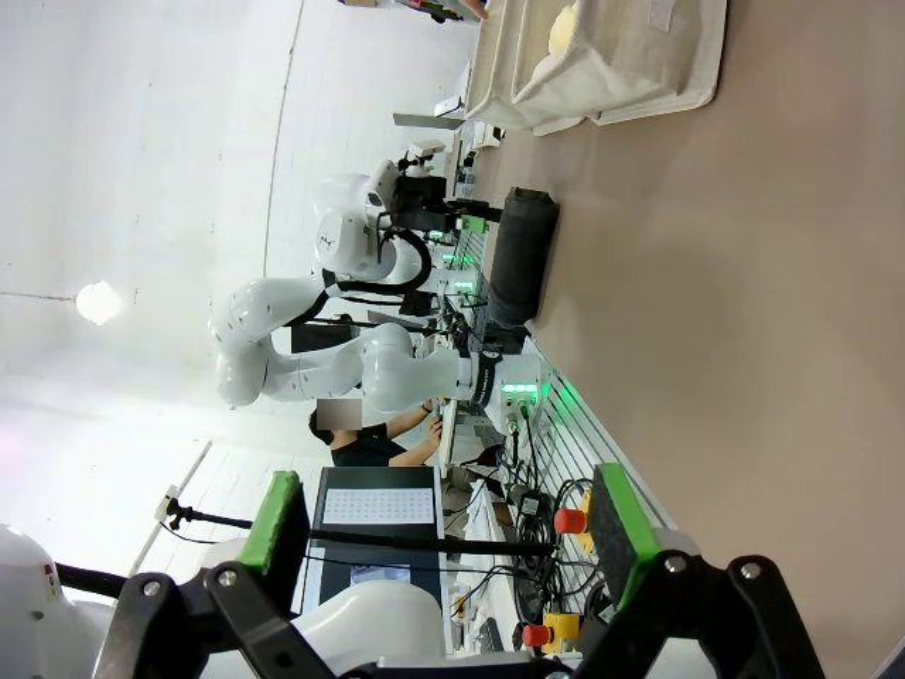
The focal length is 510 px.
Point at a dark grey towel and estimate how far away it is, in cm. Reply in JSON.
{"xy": [519, 253], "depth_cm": 73.2}
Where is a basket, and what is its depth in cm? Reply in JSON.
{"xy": [644, 64], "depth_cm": 34.5}
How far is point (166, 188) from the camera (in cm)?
397.7
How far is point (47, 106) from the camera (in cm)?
326.5
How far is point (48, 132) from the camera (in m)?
3.36
